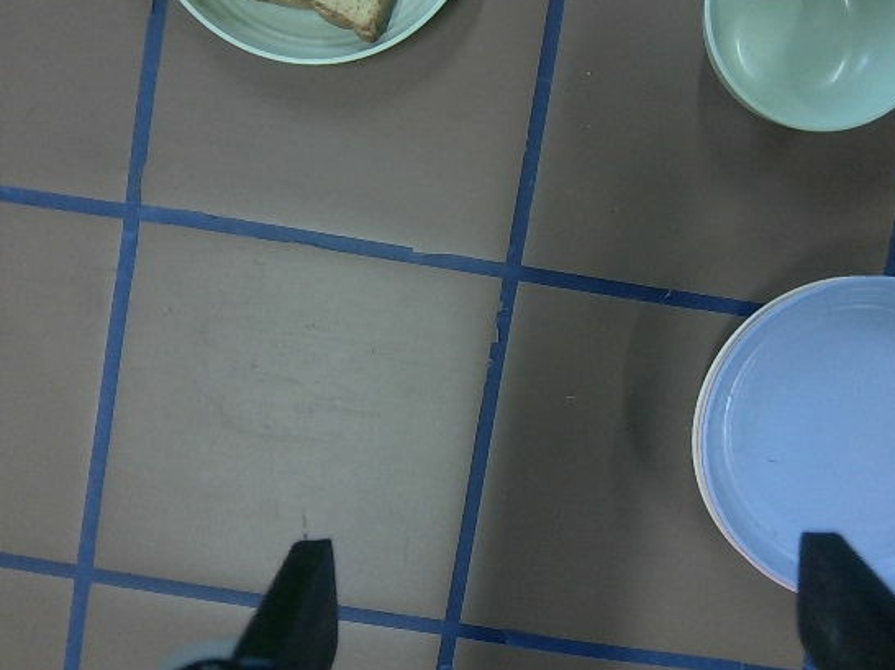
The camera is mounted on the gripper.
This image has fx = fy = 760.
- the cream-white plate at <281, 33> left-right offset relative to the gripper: Left: 15 centimeters.
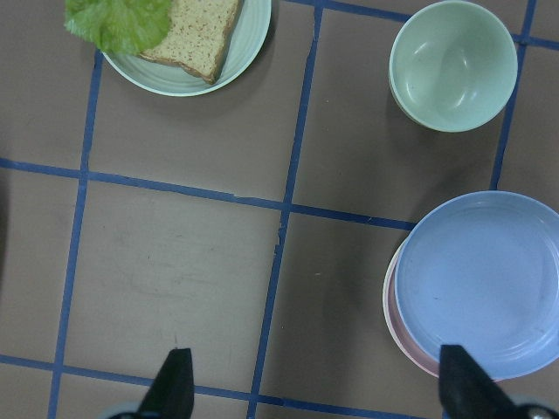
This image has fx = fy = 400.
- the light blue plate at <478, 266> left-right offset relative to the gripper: Right: 22 centimeters.
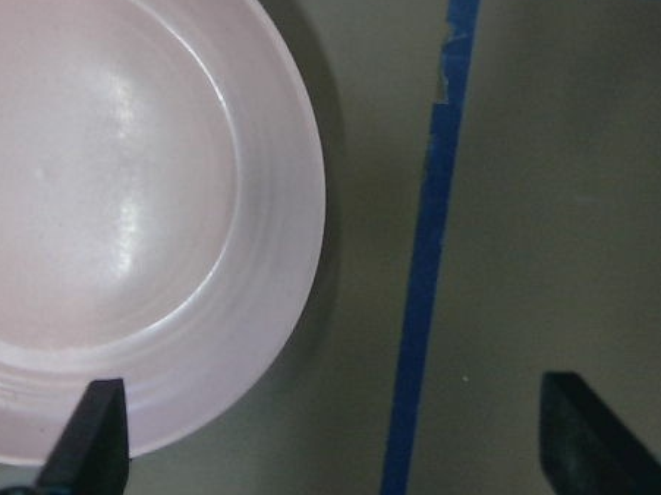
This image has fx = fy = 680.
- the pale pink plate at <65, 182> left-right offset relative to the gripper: Left: 9 centimeters.
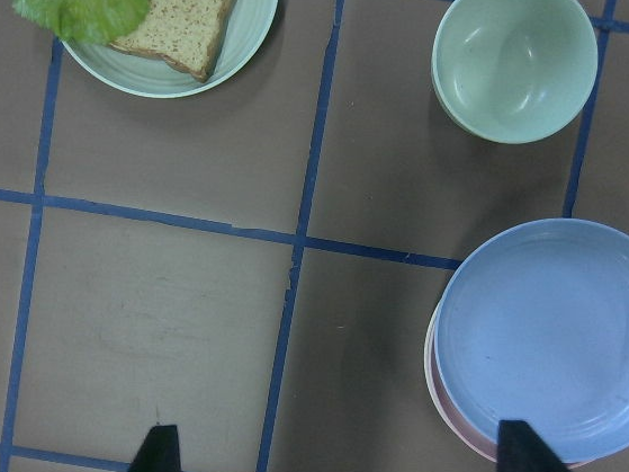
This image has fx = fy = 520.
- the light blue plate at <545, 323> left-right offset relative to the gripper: Right: 22 centimeters.
